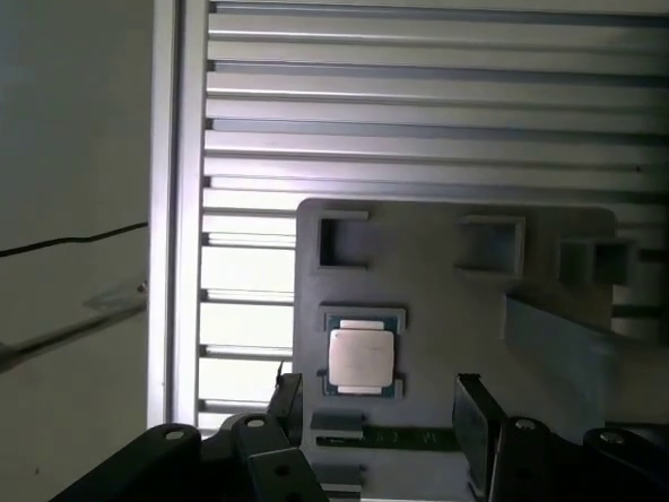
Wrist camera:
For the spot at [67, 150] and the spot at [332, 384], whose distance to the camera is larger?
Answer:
The spot at [67, 150].
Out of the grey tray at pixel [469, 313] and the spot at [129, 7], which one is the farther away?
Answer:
The spot at [129, 7].
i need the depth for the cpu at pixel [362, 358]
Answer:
Approximately 292 millimeters.
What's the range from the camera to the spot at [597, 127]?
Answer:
Approximately 300 millimeters.
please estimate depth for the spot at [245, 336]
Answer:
Approximately 317 millimeters.
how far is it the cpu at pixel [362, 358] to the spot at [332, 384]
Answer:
Approximately 27 millimeters.
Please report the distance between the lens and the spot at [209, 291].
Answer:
Approximately 318 millimeters.
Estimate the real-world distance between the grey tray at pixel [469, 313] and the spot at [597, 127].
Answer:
Approximately 155 millimeters.
